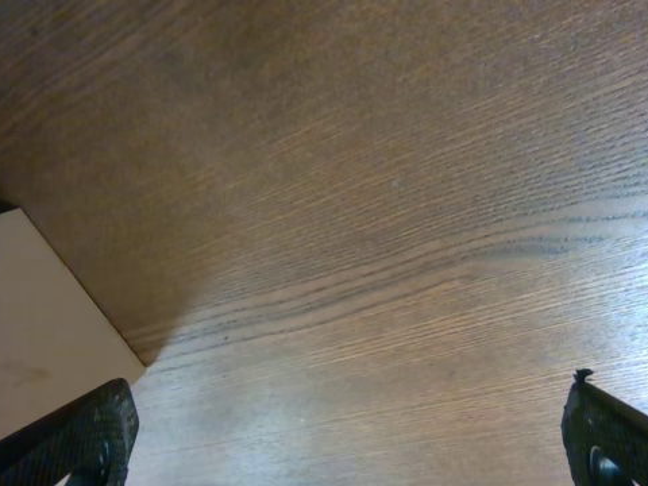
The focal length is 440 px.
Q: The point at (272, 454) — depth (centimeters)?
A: 31.7 cm
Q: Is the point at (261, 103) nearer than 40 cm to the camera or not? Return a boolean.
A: true
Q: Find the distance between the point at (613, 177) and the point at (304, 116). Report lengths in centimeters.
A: 14.7 cm
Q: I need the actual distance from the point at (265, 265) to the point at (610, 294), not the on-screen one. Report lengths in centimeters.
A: 18.4 cm
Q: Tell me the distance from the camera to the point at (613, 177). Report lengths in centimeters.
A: 19.0 cm
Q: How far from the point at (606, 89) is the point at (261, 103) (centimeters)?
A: 15.8 cm
